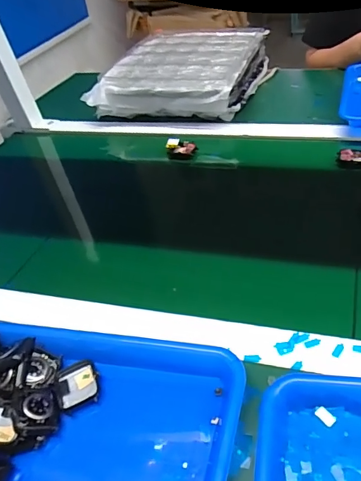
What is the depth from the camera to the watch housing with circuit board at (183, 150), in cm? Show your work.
Edge pixels: (165, 147), (196, 153)
Actual span across the line of sight: about 5.5 cm
Apparent span = sqrt((196 - 165)^2 + (153 - 147)^2) = 32 px
Focal length: about 410 px
Distance = focal length * actual span / apparent span = 410 * 5.5 / 32 = 70.5 cm
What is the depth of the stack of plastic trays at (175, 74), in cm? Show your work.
Edge pixels: (98, 77), (269, 77)
Actual span across the line of sight: about 35.8 cm
Apparent span = 269 - 98 = 171 px
Distance = focal length * actual span / apparent span = 410 * 35.8 / 171 = 85.8 cm
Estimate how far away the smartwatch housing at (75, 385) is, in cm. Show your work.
Edge pixels: (77, 362), (77, 406)
Actual span across the line of sight: about 4.0 cm
Apparent span = 406 - 362 = 44 px
Distance = focal length * actual span / apparent span = 410 * 4.0 / 44 = 37.3 cm
